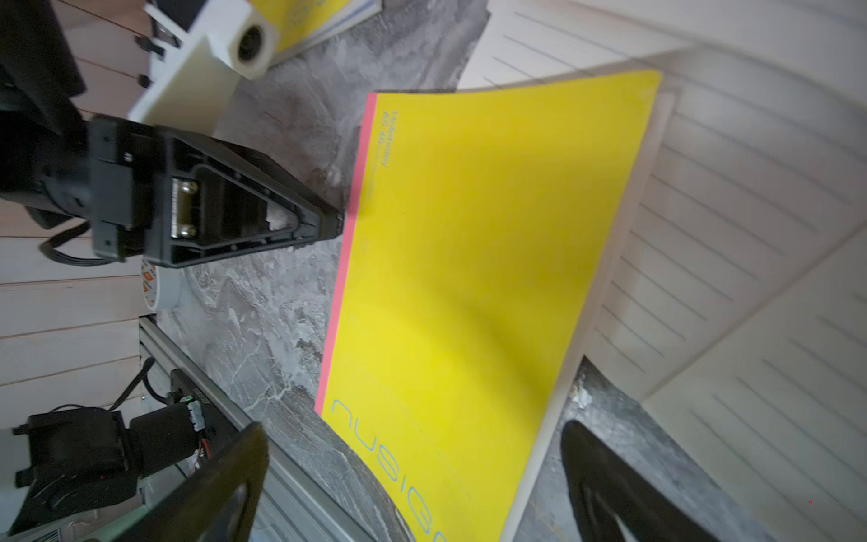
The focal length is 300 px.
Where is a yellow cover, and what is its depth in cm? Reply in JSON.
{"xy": [492, 177], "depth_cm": 13.7}
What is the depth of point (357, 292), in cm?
19.9
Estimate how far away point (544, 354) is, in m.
0.128
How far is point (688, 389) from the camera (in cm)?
10.5
